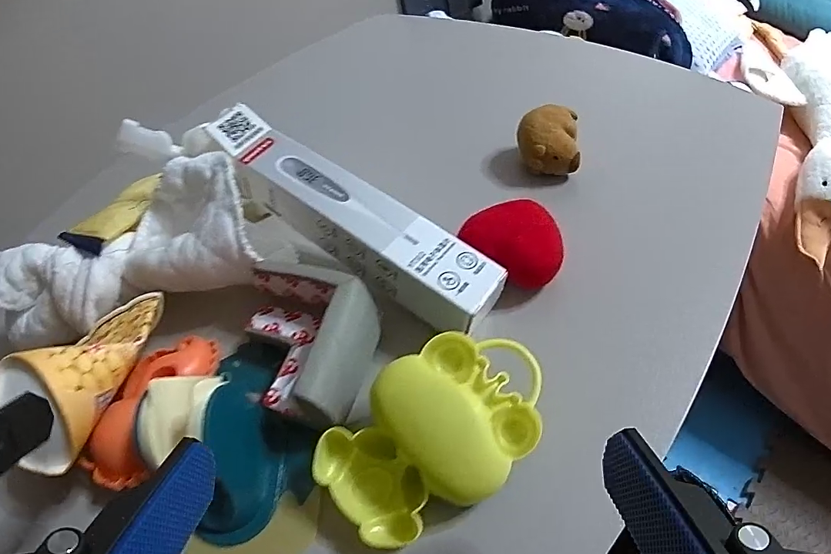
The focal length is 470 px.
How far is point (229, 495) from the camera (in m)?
0.145
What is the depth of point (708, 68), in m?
0.660
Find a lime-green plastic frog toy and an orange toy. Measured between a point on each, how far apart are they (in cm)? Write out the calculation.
Lime-green plastic frog toy: pixel (450, 434), depth ≈ 14.0 cm
Orange toy: pixel (112, 455), depth ≈ 15.2 cm
Difference in the image plane ≈ 13.0 cm
Depth difference = 15.2 − 14.0 = 1.2 cm
Distance = √(difference in the image plane² + depth difference²) = √(13.0² + 1.2²) = 13.1 cm
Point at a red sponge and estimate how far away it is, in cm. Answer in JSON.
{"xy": [518, 233], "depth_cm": 20.2}
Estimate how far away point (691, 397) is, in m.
0.161
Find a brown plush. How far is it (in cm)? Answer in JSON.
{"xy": [548, 129], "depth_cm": 24.3}
